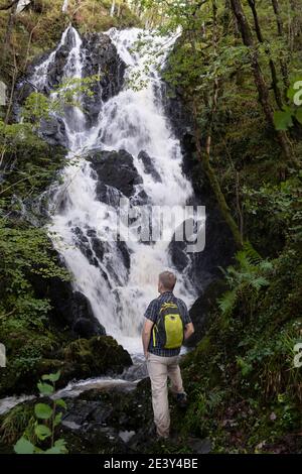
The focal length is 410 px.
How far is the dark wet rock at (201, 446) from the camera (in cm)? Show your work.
Edges: (188, 445), (212, 446)
Actual size ≈ 26.4 cm
Apparent size = √((212 − 188)² + (446 − 445)²) = 24 px
Distance = focal length × actual size / apparent size = 410 × 26.4 / 24 = 451.0 cm
